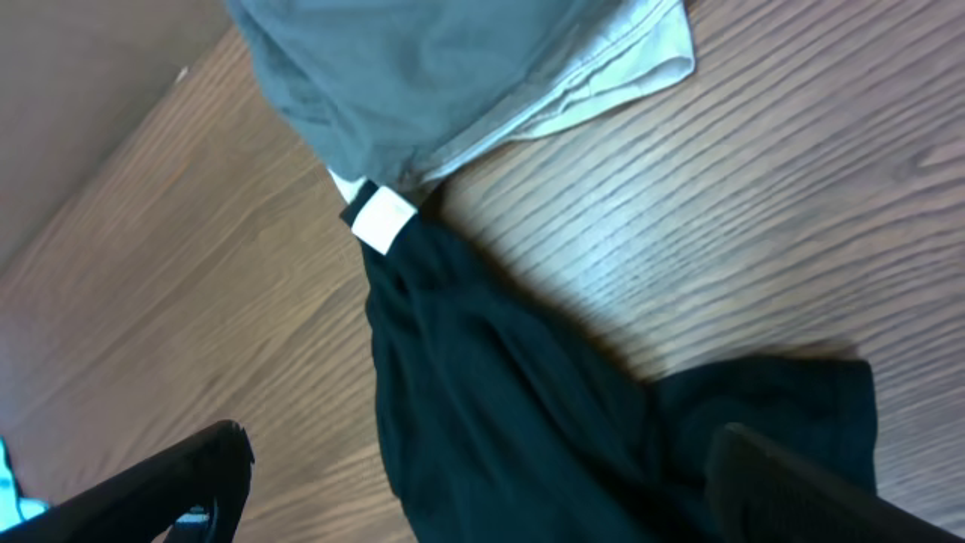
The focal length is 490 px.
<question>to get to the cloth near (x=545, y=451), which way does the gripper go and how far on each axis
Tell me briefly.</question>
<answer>Move the gripper 0.039 m to the right, 0.149 m down and 0.148 m forward.</answer>
